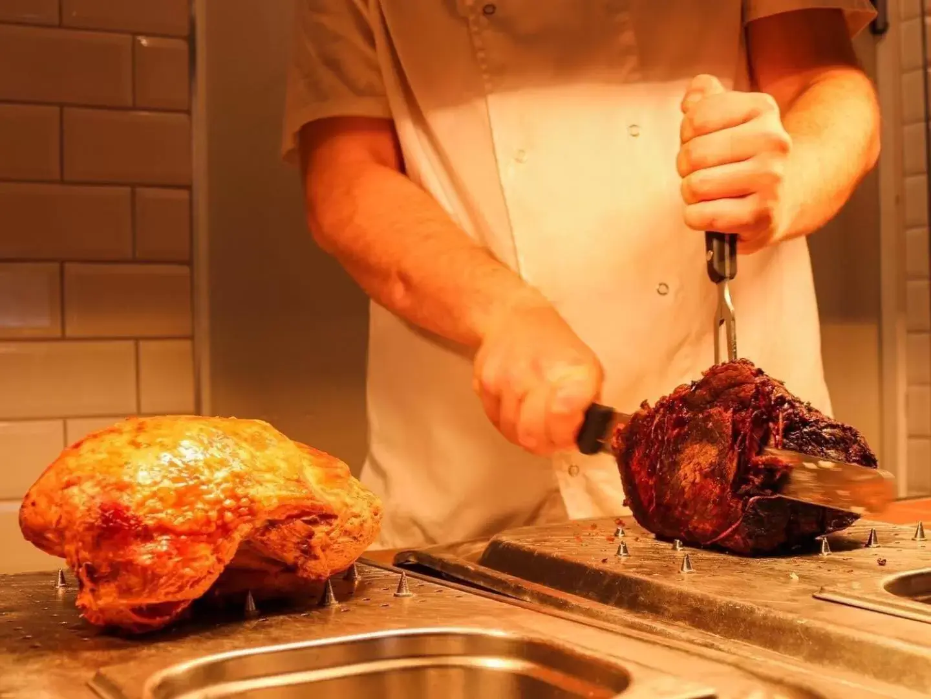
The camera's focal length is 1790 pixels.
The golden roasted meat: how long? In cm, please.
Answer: 22.0 cm
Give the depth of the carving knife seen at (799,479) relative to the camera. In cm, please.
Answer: 126.6 cm
